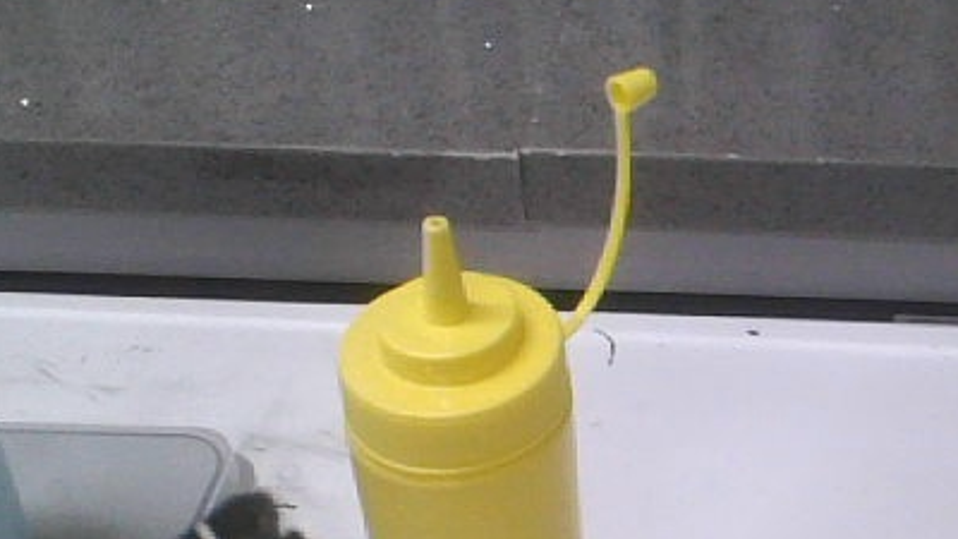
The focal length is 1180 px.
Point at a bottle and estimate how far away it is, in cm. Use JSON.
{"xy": [453, 365], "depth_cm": 29.4}
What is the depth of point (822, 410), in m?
0.522
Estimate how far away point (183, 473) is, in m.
0.448
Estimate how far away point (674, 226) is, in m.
0.543
